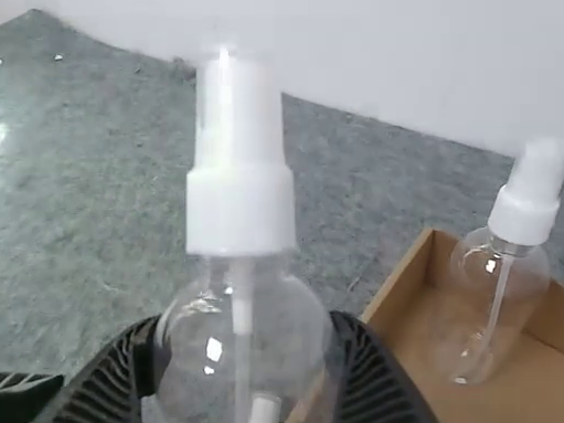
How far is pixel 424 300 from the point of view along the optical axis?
1.117ft

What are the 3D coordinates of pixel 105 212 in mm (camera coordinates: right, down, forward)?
(-147, 1, 411)

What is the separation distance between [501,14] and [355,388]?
0.382 m

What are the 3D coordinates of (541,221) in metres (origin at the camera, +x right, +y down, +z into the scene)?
(0.111, 0.004, 0.217)

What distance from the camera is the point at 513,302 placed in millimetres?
249

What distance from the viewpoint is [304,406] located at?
0.106m

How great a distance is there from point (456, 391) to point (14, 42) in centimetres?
64.2

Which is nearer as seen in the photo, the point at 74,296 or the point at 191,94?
the point at 74,296

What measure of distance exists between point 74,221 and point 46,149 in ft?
0.366

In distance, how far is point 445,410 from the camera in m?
0.293

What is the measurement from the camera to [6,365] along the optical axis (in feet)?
1.036

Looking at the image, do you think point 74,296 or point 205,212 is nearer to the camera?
point 205,212

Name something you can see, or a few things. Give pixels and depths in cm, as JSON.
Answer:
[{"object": "capped bottle", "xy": [238, 332], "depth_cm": 10.3}]

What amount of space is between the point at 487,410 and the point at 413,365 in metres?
0.047

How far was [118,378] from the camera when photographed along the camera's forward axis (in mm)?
97

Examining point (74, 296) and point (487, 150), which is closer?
point (74, 296)

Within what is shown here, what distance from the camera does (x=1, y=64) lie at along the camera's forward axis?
1.951ft

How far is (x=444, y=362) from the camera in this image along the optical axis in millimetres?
312
